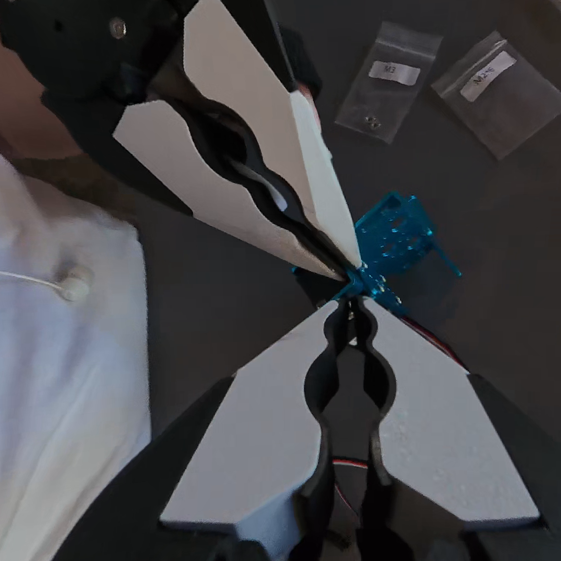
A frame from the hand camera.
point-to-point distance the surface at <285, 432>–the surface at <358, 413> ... 12.8 cm
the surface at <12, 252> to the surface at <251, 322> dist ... 13.0 cm
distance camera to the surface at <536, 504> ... 5.5 cm
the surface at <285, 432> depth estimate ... 7.8 cm
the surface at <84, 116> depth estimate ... 17.6 cm
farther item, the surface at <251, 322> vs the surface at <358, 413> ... The surface at <251, 322>
